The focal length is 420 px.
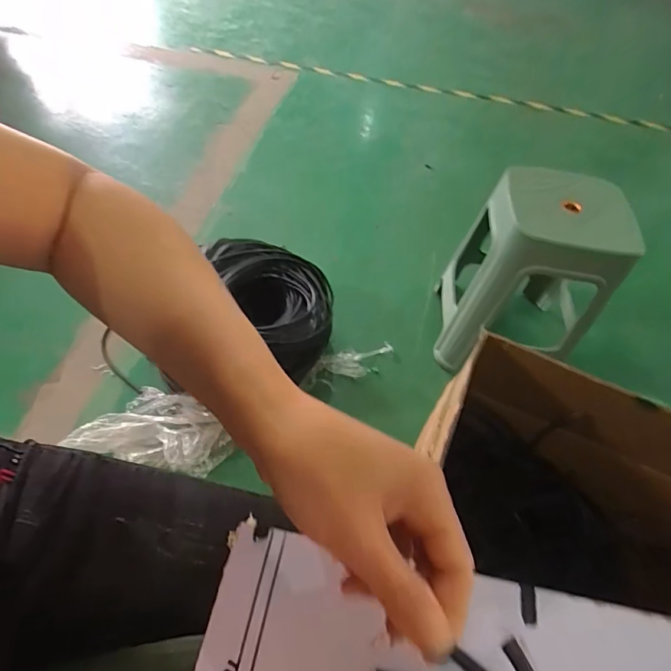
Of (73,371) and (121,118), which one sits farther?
(121,118)

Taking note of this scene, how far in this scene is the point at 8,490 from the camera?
0.38m

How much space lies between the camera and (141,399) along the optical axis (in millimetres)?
1066

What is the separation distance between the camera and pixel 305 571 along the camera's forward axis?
26.0 centimetres

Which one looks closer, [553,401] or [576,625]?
[576,625]

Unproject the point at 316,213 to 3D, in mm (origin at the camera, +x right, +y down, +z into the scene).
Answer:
(-71, -470, 1628)

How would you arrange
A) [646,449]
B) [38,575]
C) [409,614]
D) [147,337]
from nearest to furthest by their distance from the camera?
1. [409,614]
2. [147,337]
3. [38,575]
4. [646,449]

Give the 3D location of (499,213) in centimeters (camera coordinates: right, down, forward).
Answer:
(37.2, -27.6, 96.0)

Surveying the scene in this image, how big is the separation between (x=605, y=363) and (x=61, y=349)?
151.1 centimetres

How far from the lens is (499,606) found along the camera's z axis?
0.26m

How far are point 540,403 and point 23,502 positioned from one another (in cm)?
73.1

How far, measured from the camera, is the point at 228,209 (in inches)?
64.52

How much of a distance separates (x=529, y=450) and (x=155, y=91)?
7.175 feet

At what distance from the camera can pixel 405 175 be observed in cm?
163.0

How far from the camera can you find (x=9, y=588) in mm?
340

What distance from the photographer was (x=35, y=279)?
1.12m

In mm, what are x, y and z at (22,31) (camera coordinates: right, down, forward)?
(-1476, -1434, 1997)

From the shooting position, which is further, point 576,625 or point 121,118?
point 121,118

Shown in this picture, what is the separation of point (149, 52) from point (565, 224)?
2.20m

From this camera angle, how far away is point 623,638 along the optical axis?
0.26 metres

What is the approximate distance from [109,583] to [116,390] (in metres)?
0.83

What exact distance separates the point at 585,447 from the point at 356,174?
1301mm

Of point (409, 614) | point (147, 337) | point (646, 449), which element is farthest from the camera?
point (646, 449)
